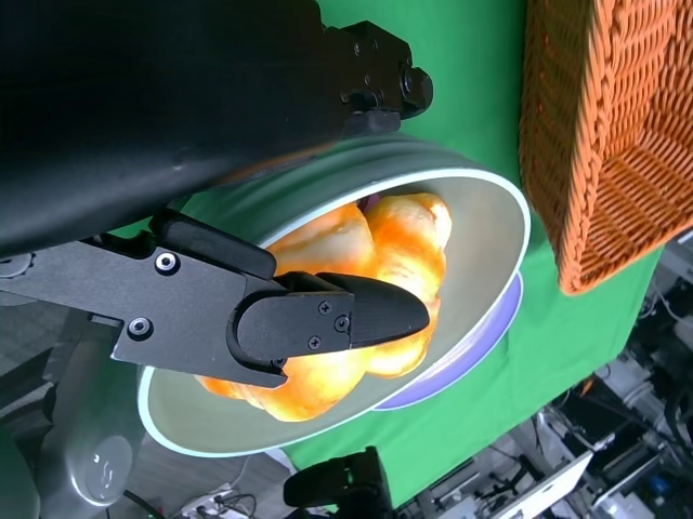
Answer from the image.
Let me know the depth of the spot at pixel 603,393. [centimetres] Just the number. 273.3
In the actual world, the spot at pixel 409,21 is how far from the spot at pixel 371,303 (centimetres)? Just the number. 16.7
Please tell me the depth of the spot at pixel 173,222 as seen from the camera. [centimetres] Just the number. 9.9
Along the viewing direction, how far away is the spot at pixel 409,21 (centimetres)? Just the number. 22.6
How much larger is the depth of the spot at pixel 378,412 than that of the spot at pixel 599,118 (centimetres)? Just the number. 29.5
